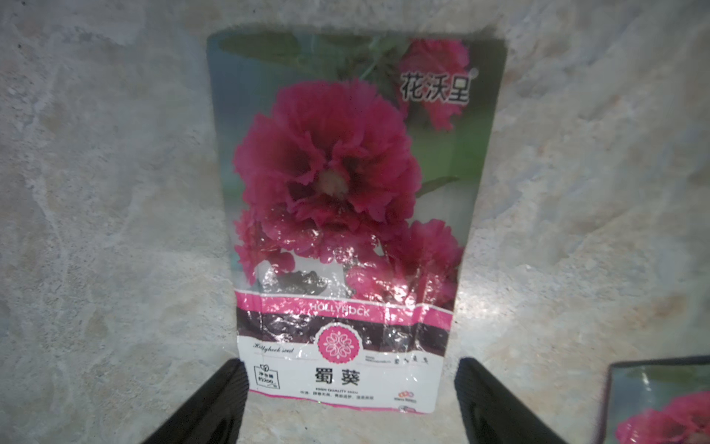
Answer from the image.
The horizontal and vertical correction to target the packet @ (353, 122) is 0.00 m right and 0.08 m up.
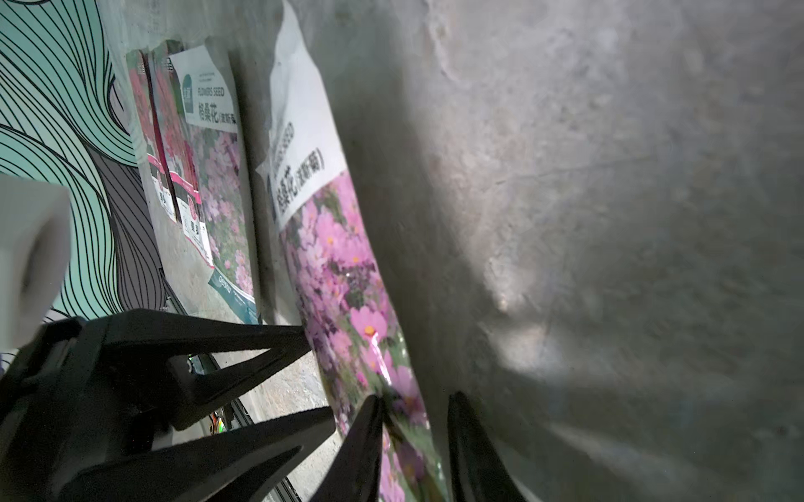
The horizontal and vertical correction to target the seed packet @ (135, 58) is 0.29 m left and 0.12 m up.
